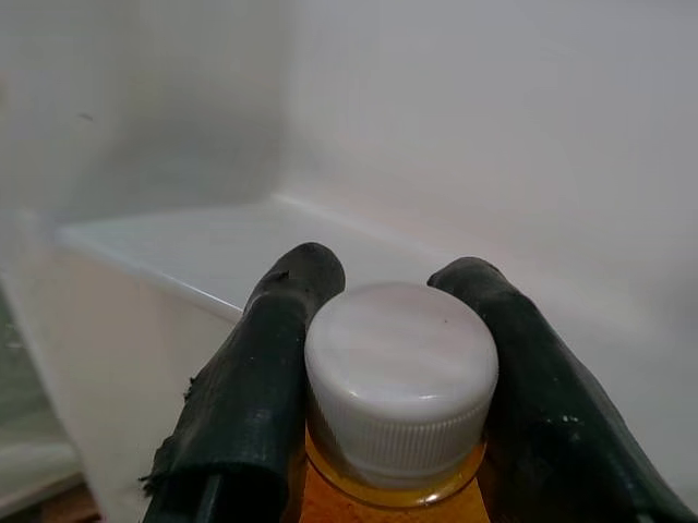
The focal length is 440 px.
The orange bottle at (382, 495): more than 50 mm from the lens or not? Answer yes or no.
yes

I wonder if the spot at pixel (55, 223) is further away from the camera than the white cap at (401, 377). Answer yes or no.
yes

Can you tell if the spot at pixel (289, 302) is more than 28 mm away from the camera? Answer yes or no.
yes

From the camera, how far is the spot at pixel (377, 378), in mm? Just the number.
58

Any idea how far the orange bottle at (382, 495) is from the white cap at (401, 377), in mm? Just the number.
18

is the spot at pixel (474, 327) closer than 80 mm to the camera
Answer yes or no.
yes

